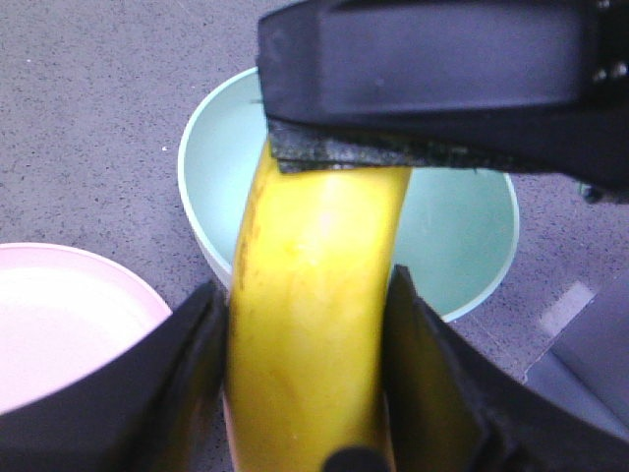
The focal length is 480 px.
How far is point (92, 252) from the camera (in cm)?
32.0
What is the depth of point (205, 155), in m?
0.292
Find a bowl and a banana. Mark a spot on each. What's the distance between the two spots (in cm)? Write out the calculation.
Bowl: pixel (459, 221), depth: about 31.6 cm
Banana: pixel (317, 235), depth: about 10.4 cm
Gap across the image: about 9.4 cm
Depth gap = 31.6 - 10.4 = 21.2 cm
Straight-line distance = sqrt(gap across the image^2 + depth gap^2) = sqrt(9.4^2 + 21.2^2) = 23.2 cm
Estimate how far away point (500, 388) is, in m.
0.080
